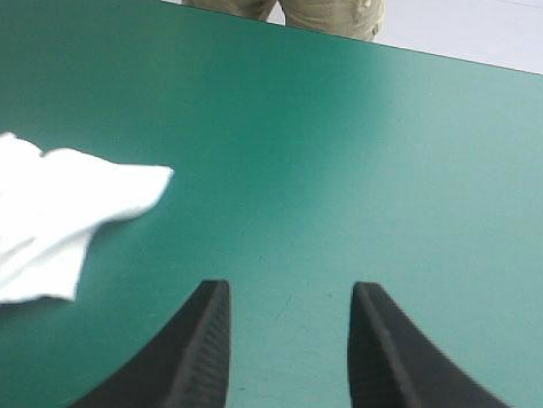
How far into the scene is the spot at <172, 405>, counting from the camera (mm)? Leave out the unit. 75
How far back is the spot at <280, 214> relative to the spot at <478, 374>, as seen by the camera (mm)? Leave out the unit. 94
How far is the spot at <172, 405> located from the spot at <53, 289> (mm)? Leave out the unit. 445
Tell me by how much the spot at <486, 110> is farther from the camera than the spot at <504, 216>. (Unit: mm) Leave out the unit. 100
What's the depth to the spot at <53, 289> (mm)? Leave out the unit. 484
What is the Euclidean distance between the spot at <534, 347> and the spot at <486, 110> (mm)? Leave out the unit. 296
